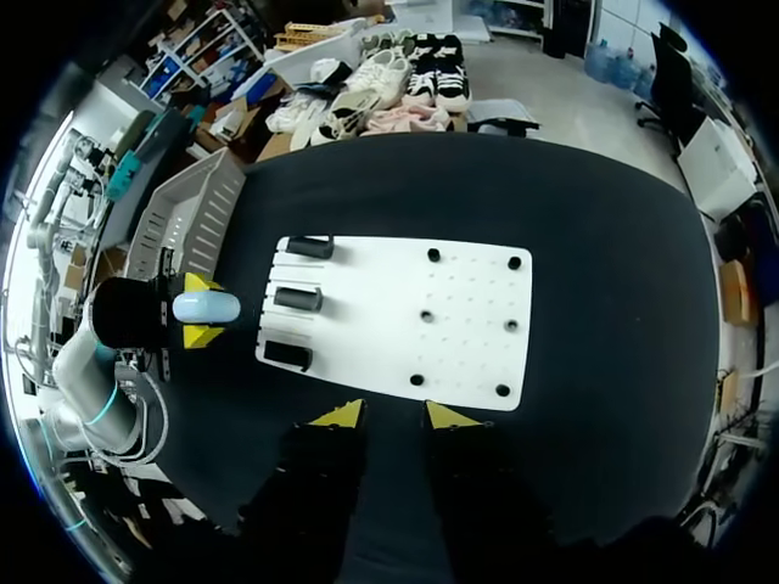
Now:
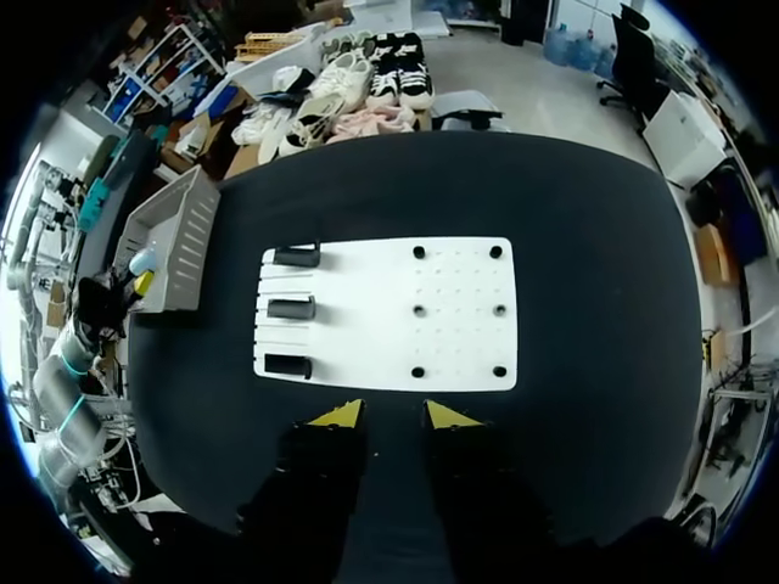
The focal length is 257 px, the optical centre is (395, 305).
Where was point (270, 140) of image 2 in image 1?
[303, 130]
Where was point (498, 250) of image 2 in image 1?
[517, 261]
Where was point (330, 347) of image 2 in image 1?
[332, 342]
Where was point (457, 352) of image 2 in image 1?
[461, 363]
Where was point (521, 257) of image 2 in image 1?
[540, 271]
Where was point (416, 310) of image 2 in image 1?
[424, 315]
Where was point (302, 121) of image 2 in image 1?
[336, 113]
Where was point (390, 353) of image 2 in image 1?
[392, 356]
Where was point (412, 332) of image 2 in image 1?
[416, 337]
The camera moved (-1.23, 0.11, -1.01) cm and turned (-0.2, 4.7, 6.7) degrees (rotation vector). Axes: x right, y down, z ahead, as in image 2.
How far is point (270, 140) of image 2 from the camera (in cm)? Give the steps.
Same point in image 1: (303, 130)
Lens distortion: too large to triangulate
Depth ≈ 63.6 cm
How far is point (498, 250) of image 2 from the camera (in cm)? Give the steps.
Same point in image 1: (517, 261)
Lens distortion: too large to triangulate
Depth ≈ 24.4 cm
